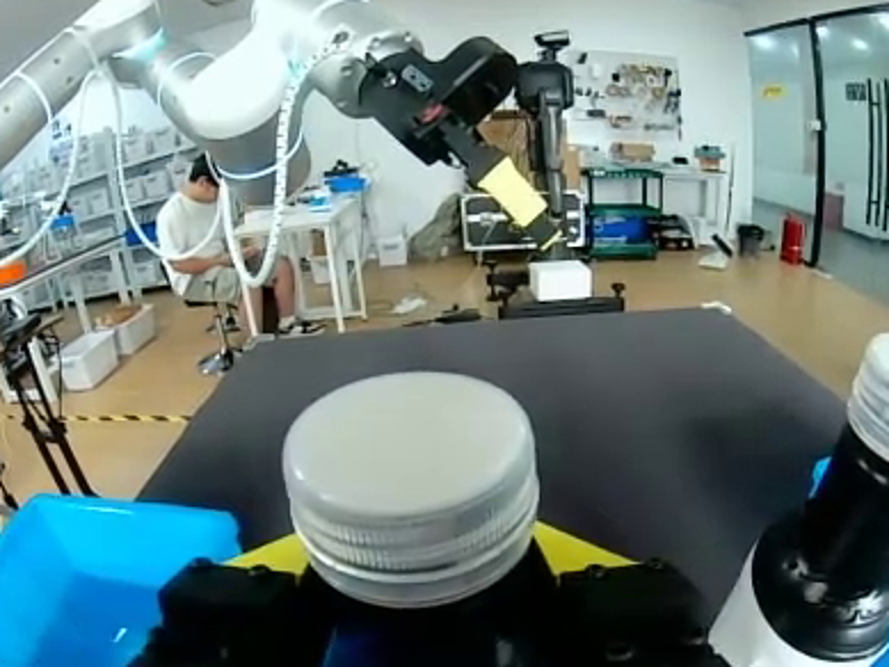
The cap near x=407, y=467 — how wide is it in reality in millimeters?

40 mm.

